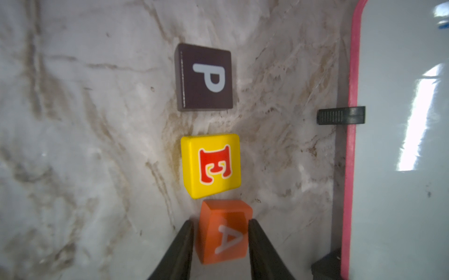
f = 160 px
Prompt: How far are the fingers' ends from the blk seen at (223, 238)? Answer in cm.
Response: about 0.5 cm

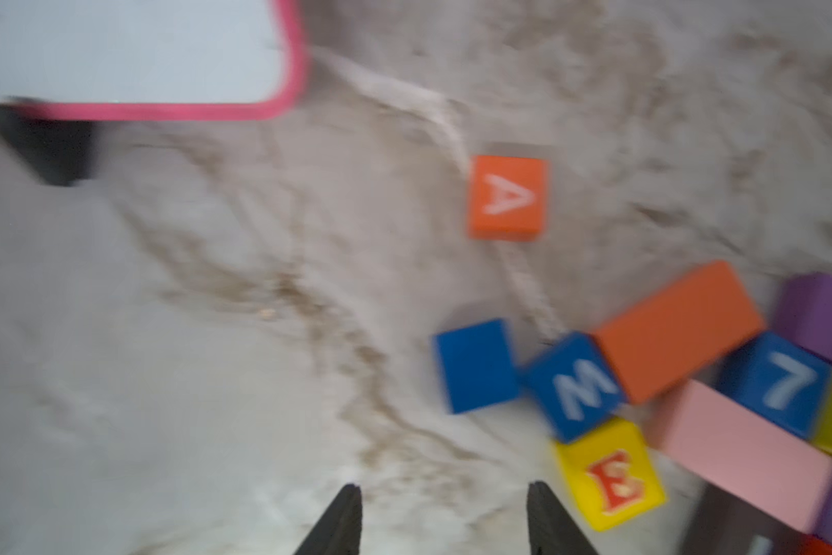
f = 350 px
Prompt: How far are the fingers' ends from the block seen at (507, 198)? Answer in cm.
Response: about 10.3 cm

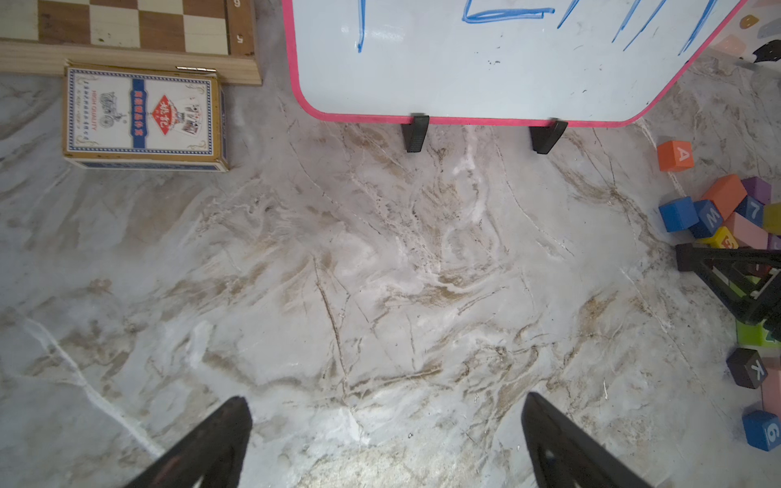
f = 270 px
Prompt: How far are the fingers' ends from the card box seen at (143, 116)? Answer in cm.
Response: about 22.7 cm

